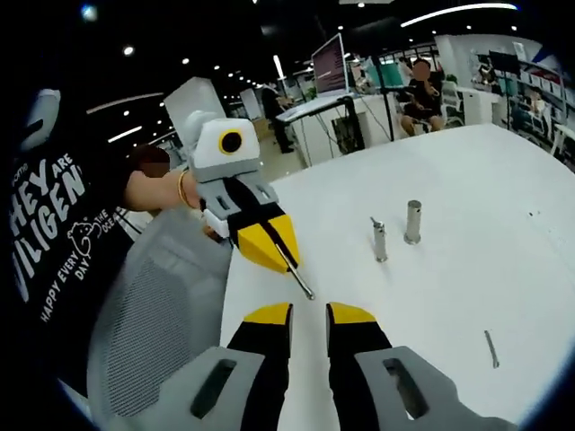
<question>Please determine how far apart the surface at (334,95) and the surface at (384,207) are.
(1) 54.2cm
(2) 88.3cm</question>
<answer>(1) 54.2cm</answer>
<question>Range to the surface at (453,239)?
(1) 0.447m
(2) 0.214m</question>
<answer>(2) 0.214m</answer>
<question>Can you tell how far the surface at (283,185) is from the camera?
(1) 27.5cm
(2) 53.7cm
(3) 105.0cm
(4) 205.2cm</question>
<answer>(2) 53.7cm</answer>
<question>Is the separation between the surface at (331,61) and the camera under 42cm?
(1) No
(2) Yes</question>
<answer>(1) No</answer>
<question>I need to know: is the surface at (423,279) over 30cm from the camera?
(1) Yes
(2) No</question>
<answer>(2) No</answer>
